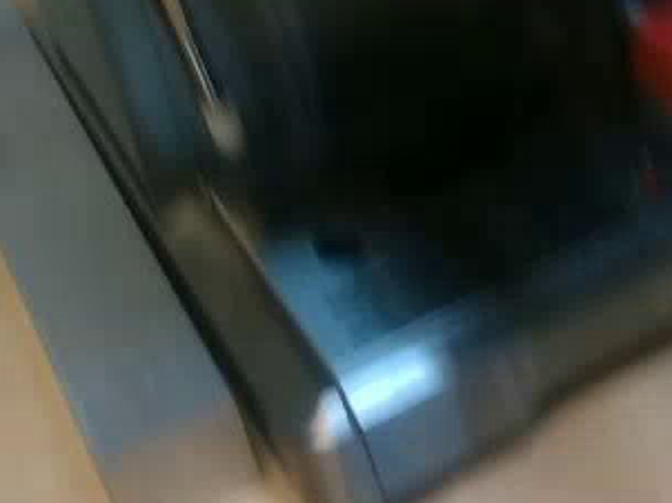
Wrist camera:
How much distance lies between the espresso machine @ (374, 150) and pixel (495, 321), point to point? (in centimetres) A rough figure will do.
approx 10 centimeters

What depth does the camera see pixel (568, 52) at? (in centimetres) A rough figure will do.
Around 55 centimeters.

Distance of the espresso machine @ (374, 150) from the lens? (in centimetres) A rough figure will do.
53 centimeters from the camera.

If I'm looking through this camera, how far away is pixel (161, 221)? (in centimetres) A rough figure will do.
53 centimeters from the camera.

